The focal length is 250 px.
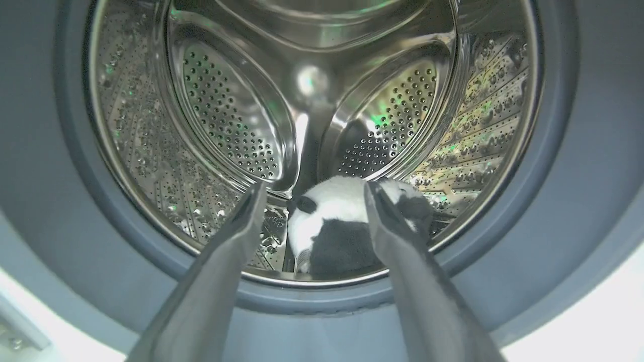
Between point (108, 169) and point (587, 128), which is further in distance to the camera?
point (108, 169)

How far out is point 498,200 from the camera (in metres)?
0.177

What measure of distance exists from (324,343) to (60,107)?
23.8 cm

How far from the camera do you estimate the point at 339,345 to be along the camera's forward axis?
0.188 meters

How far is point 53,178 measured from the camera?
13.0 centimetres

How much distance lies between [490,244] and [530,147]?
0.238 ft

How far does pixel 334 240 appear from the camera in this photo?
0.282 m

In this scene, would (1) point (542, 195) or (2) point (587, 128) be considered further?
(1) point (542, 195)

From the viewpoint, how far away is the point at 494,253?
17.0 cm

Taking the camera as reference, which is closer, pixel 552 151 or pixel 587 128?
pixel 587 128

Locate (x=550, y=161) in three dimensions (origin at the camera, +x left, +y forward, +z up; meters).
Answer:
(-0.139, 0.141, 0.008)

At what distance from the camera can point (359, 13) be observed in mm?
394

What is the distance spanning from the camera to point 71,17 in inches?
4.92

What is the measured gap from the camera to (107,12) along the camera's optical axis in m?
0.145

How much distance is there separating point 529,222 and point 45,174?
0.283m

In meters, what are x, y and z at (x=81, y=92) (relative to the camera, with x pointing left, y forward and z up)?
(0.151, 0.151, 0.053)

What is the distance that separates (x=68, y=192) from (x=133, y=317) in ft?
0.279

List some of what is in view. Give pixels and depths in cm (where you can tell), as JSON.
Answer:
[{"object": "steel drum", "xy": [226, 115]}, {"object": "grey seal", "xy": [312, 296], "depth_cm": 23.0}, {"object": "toy", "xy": [332, 221], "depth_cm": 28.9}]
